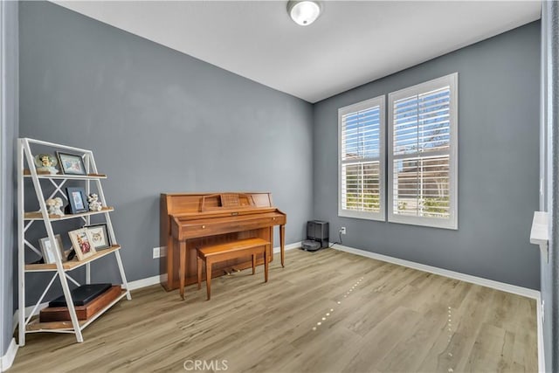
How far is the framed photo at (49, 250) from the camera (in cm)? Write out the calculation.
Endpoints: (46, 237), (52, 263)
True span ≈ 20.6 cm
Span in the image = √((52 - 46)² + (263 - 237)²) = 27 px
Focal length ≈ 230 px
Distance = focal length × true span / span in the image = 230 × 20.6 / 27 = 175.5 cm
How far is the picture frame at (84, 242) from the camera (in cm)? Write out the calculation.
Endpoints: (76, 229), (86, 258)
True span ≈ 25.0 cm
Span in the image = √((86 - 76)² + (258 - 229)²) = 31 px
Distance = focal length × true span / span in the image = 230 × 25.0 / 31 = 185.5 cm
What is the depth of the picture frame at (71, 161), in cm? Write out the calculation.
Endpoints: (56, 152), (86, 174)
True span ≈ 30.9 cm
Span in the image = √((86 - 56)² + (174 - 152)²) = 37 px
Distance = focal length × true span / span in the image = 230 × 30.9 / 37 = 192.1 cm
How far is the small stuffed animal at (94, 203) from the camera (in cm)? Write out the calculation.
Endpoints: (94, 193), (94, 211)
True span ≈ 15.9 cm
Span in the image = 211 - 193 = 18 px
Distance = focal length × true span / span in the image = 230 × 15.9 / 18 = 203.2 cm
